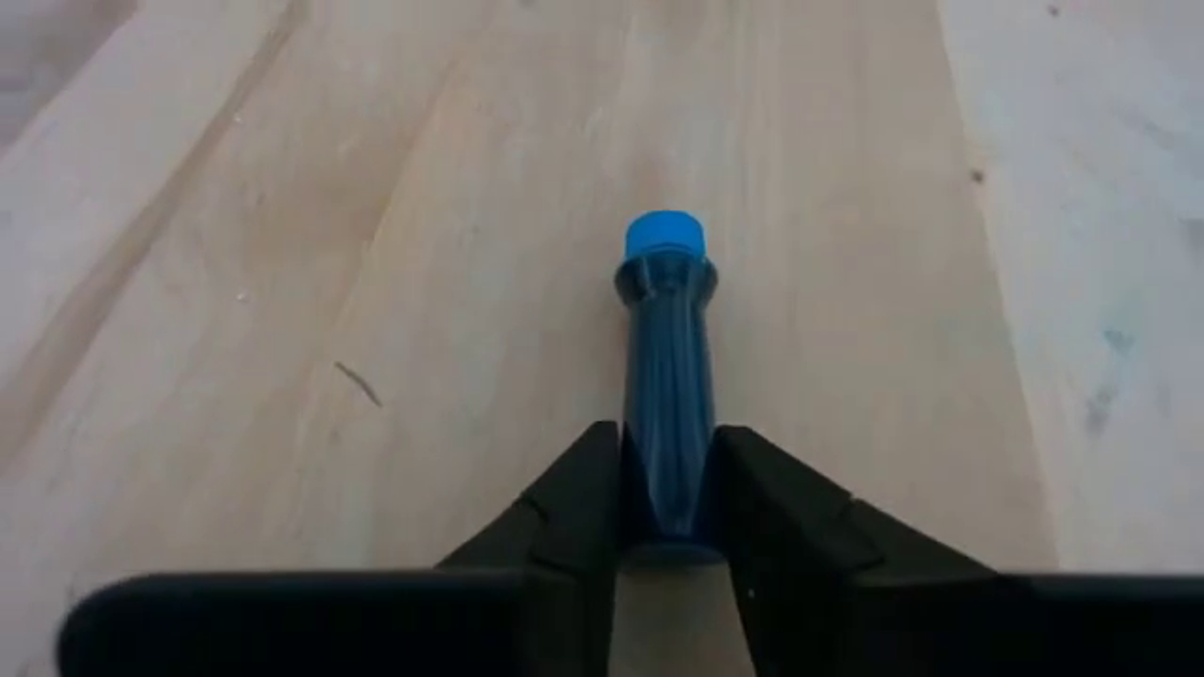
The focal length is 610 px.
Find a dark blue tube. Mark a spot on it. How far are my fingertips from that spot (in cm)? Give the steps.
Where the fingertips would meet: pixel (663, 444), depth ≈ 10.9 cm
Dark blue tube: pixel (668, 384), depth ≈ 10.3 cm
Ahead = object depth - fingertip depth = 10.3 - 10.9 = -0.6 cm
Right of the fingertips ≈ 0.0 cm
Down from the fingertips ≈ -1.1 cm
Straight-line distance = √(ahead² + right² + down²) = √((-0.6)² + 0.0² + (-1.1)²) = 1.3 cm
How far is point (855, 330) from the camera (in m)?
0.128
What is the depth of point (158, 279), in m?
0.128
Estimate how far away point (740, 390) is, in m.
0.120
